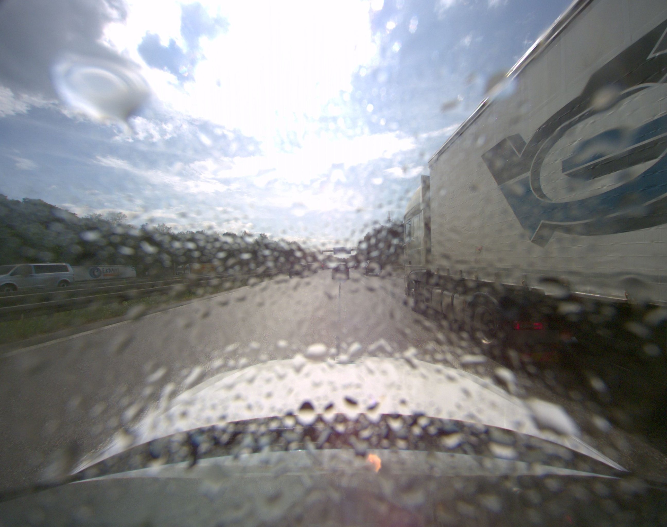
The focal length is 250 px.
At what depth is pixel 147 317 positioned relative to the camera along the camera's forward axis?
7372mm

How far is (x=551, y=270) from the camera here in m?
2.72

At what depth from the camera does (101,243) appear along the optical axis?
5750cm

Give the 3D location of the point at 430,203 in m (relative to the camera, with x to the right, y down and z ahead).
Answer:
(2.52, -1.59, 6.84)

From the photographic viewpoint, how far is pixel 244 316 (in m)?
7.37

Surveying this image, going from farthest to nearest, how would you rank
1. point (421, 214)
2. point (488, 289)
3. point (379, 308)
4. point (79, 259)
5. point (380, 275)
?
point (79, 259) > point (380, 275) > point (379, 308) > point (421, 214) > point (488, 289)

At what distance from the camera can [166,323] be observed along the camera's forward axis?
6629mm

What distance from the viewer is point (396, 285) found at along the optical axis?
16215 mm

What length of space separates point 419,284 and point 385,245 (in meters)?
64.9

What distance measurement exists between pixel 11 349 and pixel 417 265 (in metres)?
9.59

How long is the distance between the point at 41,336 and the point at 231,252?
77367mm

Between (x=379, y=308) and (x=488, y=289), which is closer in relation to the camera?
(x=488, y=289)

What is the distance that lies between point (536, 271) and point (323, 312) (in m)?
5.79

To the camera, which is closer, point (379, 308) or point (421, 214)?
point (421, 214)

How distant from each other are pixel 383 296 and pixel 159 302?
8982 mm

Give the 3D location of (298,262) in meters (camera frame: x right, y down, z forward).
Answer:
(-4.28, 0.06, 26.97)

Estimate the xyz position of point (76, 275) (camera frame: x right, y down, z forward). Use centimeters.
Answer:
(-1997, 103, 1903)

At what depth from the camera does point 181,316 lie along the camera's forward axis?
7.39 m

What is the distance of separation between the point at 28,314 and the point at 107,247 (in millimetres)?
70755

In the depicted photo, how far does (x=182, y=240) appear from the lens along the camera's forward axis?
57.0 m

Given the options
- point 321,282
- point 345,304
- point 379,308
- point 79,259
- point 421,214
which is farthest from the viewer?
point 79,259

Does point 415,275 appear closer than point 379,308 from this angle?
Yes

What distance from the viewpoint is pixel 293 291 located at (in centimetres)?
1400
